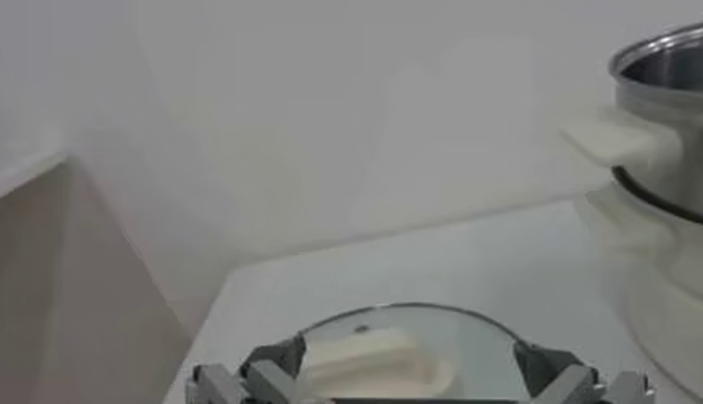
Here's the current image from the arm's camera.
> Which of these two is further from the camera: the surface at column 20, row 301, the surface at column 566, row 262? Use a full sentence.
Measured from the camera, the farther of the surface at column 20, row 301 and the surface at column 566, row 262 is the surface at column 20, row 301.
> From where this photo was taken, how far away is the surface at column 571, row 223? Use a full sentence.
The depth of the surface at column 571, row 223 is 60.3 centimeters.
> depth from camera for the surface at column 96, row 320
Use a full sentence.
The distance from the camera to the surface at column 96, row 320 is 79.1 centimeters.
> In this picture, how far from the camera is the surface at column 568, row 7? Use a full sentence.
The camera sees the surface at column 568, row 7 at a depth of 59.5 centimeters.
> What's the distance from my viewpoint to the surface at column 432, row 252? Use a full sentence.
Seen from the camera, the surface at column 432, row 252 lies at a depth of 62.7 centimeters.
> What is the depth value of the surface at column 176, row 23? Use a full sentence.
From where the picture was taken, the surface at column 176, row 23 is about 64.2 centimeters away.
